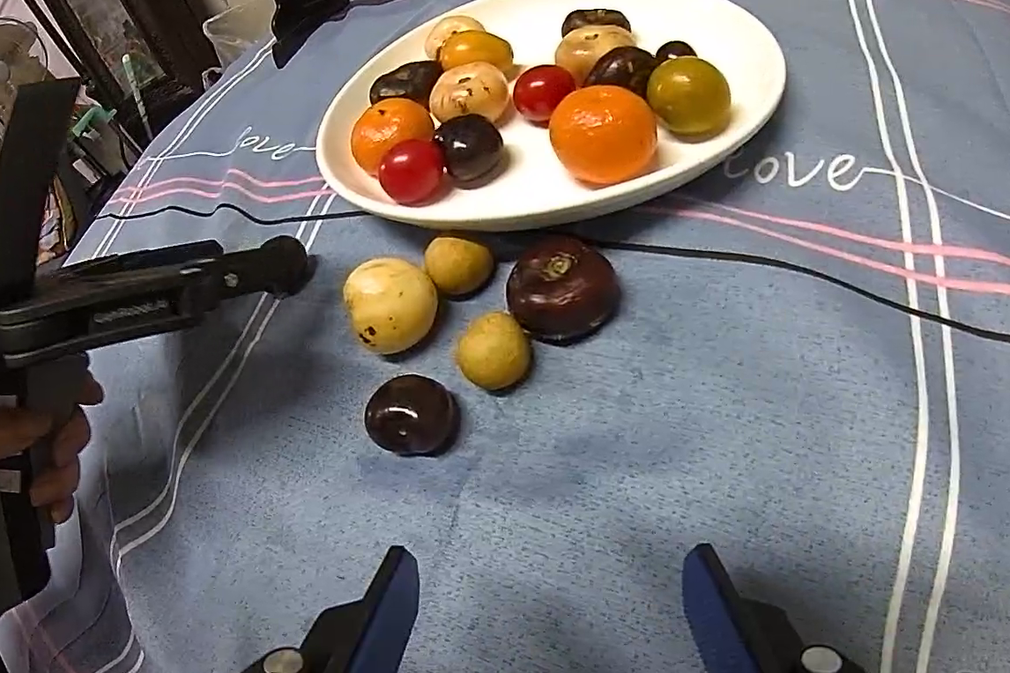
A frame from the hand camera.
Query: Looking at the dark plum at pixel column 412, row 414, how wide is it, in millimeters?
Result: Roughly 35 mm.
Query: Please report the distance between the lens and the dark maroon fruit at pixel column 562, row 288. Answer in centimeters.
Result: Maybe 18.8 cm.
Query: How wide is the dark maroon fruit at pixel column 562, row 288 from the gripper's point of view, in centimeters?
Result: My estimate is 4.0 cm.
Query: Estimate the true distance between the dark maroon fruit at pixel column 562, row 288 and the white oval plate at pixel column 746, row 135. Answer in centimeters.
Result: roughly 10.2 cm
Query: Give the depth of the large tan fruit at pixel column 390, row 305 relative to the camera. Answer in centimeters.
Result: Roughly 19.7 cm from the viewpoint.
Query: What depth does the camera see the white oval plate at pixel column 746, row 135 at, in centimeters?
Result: I'd say 18.8 cm.
